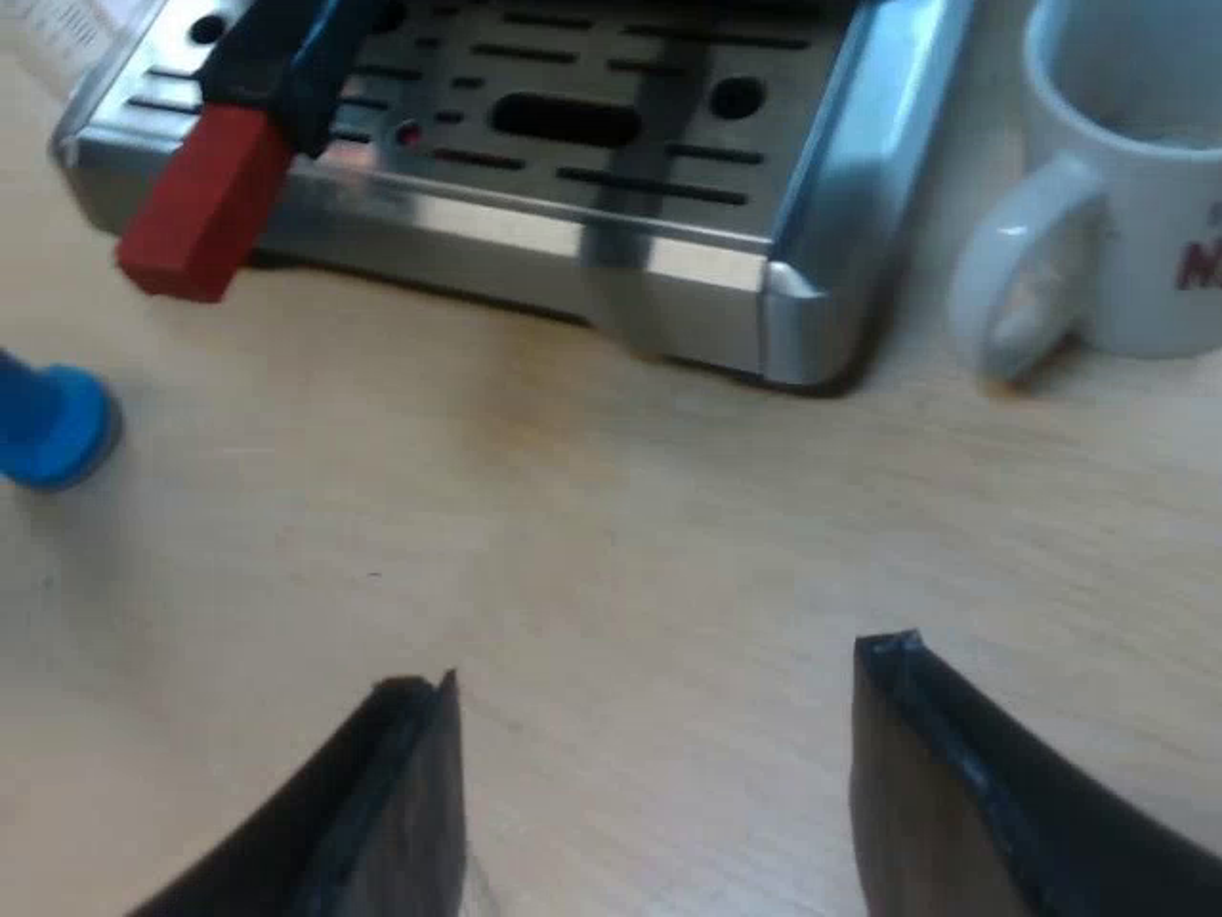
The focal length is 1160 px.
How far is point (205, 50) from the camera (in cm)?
45.4
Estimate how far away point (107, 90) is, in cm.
45.9
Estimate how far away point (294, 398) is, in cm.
44.2
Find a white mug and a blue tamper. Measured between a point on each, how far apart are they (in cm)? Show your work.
White mug: at (1125, 191), depth ~ 30.2 cm
Blue tamper: at (48, 426), depth ~ 43.9 cm
Gap across the image ~ 34.8 cm
Depth gap = 43.9 - 30.2 = 13.7 cm
Total distance = sqrt(gap across the image**2 + depth gap**2) = sqrt(34.8**2 + 13.7**2) = 37.4 cm
